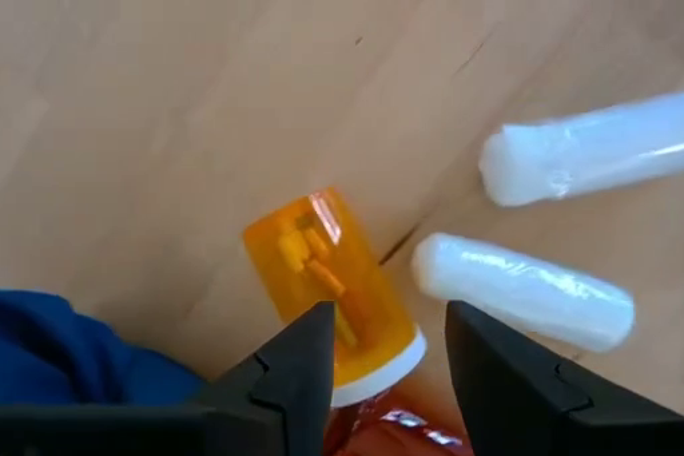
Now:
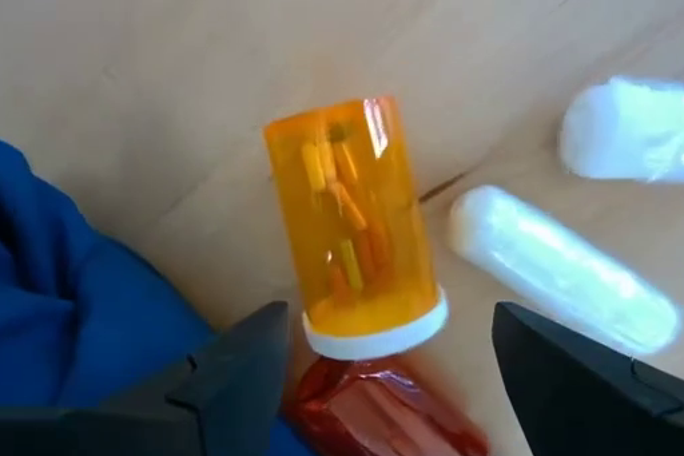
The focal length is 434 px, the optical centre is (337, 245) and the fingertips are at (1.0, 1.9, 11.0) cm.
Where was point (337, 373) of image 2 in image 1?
[350, 420]
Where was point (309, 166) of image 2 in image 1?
[286, 254]
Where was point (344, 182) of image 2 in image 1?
[318, 259]
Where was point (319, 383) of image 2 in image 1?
[340, 432]
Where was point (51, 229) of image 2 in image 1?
[94, 349]
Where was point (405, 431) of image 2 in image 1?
out of view
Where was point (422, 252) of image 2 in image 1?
[390, 300]
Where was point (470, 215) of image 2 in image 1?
[426, 262]
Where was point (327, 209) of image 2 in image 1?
[309, 285]
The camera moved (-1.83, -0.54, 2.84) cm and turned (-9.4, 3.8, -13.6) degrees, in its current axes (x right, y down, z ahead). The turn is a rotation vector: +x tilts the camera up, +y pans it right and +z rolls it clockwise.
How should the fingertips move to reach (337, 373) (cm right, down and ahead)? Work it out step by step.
Same point in image 1: (350, 420)
Lens distortion: small
Without the rotation = (350, 420) rotated by (9.4, -3.8, 13.6) degrees = (290, 338)
Shift in x = 290 - 337 = -47 px
Pixels from centre = 290 - 337 = -47 px
Depth = (focal length * move right - pixels from centre * move ahead) / shift = (434 * (-1.83) - (-47) * 2.84) / (-47) = (-794.22 - (-133.48)) / (-47) = -660.74 / (-47) = 14.1 cm
Right of the camera = (x - centre x) * depth / focal length = (337 - 337) * 14.1 / 434 = 0.0 cm
Down from the camera = (y - centre y) * depth / focal length = (373 - 245) * 14.1 / 434 = 4.2 cm
From the fingertips = (right, down, depth) - fingertips = (0.0, 4.2, 14.1) - (1.0, 1.9, 11.0) = (-1.0, 2.3, 3.1) cm
Between the fingers? no
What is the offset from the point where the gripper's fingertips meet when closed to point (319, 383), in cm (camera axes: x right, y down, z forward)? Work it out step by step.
Same point in image 1: (340, 432)
Lens distortion: small
Without the rotation = (340, 432) rotated by (9.4, -3.8, 13.6) degrees = (278, 346)
Shift in x = 278 - 319 = -41 px
Pixels from centre = 278 - 337 = -59 px
Depth = (focal length * move right - pixels from centre * move ahead) / shift = (434 * (-1.83) - (-59) * 2.84) / (-41) = (-794.22 - (-167.56)) / (-41) = -626.66 / (-41) = 15.3 cm
Right of the camera = (x - centre x) * depth / focal length = (319 - 337) * 15.3 / 434 = -0.6 cm
Down from the camera = (y - centre y) * depth / focal length = (383 - 245) * 15.3 / 434 = 4.9 cm
From the fingertips = (right, down, depth) - fingertips = (-0.6, 4.9, 15.3) - (1.0, 1.9, 11.0) = (-1.6, 3.0, 4.3) cm
Between the fingers? no
